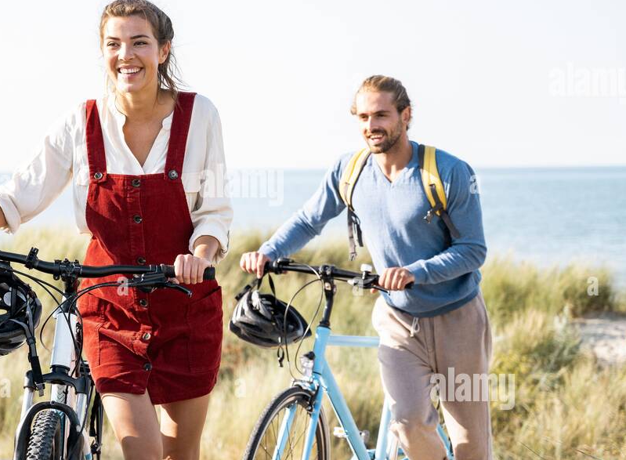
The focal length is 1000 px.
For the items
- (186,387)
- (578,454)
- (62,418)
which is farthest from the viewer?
(578,454)

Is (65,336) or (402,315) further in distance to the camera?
(402,315)

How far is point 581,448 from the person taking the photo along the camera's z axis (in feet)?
23.4

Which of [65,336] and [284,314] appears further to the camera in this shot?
[284,314]

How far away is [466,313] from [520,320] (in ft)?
16.1

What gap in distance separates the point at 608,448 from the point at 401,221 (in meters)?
3.74

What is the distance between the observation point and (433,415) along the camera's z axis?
434 cm

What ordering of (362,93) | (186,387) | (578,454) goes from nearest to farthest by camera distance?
(186,387)
(362,93)
(578,454)

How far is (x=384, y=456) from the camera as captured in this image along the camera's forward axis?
4.65 metres

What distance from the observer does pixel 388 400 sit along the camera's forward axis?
4.41m

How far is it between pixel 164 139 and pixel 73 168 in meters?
0.35

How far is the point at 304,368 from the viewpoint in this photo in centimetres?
437

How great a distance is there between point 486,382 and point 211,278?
61.7 inches

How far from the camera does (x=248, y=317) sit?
428 cm

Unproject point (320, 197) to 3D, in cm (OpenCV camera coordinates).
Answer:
(3, -15, 453)

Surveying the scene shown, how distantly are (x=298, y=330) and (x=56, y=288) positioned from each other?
1405 millimetres

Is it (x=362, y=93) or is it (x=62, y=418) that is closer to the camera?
(x=62, y=418)

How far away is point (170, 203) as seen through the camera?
11.3 feet

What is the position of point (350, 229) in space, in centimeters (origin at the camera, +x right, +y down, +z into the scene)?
(17, 0, 450)

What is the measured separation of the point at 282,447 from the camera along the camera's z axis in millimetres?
4201

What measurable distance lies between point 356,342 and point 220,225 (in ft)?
4.26

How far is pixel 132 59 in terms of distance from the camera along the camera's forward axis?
343cm

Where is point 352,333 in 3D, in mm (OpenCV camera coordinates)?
(379, 1009, 9842)
